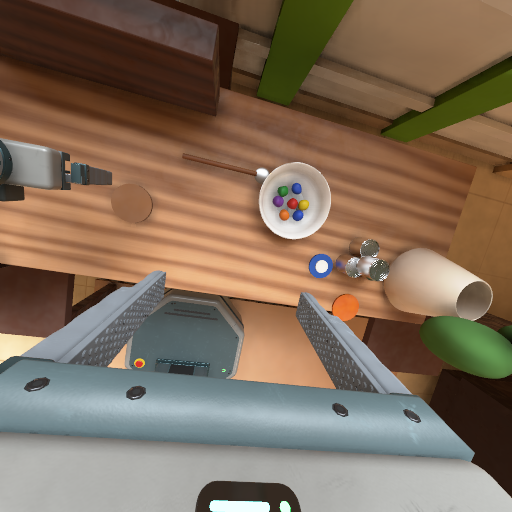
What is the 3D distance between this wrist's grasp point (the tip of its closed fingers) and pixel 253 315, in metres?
1.241

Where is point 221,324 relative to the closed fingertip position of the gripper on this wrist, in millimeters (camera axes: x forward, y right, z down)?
(898, -148, 300)

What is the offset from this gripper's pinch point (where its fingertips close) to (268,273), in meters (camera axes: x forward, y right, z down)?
(0.420, 0.054, 0.013)

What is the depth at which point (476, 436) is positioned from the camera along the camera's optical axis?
4.431 ft

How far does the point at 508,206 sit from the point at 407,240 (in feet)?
5.183

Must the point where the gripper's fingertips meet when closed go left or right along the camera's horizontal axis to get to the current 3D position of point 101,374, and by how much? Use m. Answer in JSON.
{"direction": "left", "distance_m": 0.024}

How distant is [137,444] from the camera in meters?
0.048

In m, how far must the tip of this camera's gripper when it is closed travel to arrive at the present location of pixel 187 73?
0.400

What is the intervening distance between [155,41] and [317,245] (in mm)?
520

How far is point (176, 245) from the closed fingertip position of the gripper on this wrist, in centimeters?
41.7

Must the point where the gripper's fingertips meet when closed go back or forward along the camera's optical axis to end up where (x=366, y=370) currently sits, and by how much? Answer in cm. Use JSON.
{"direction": "back", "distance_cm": 9.6}

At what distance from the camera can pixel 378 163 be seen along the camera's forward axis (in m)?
0.612

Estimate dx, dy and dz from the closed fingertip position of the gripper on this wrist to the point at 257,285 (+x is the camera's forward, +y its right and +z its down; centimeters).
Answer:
(42.1, 2.4, 4.7)

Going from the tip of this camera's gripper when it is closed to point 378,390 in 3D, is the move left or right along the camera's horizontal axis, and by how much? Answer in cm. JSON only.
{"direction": "right", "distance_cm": 7.2}

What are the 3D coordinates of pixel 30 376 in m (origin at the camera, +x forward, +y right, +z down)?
(0.059, -0.059, 0.032)

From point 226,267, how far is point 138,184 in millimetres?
291

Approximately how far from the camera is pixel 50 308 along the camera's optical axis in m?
0.803

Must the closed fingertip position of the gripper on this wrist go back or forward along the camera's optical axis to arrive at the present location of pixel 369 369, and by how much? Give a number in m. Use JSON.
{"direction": "back", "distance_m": 0.096}

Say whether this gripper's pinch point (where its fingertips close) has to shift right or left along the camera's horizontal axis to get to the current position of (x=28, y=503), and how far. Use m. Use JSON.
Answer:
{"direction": "left", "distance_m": 0.017}

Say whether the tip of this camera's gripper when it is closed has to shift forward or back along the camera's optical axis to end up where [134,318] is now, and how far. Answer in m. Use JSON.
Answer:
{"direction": "back", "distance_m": 0.067}
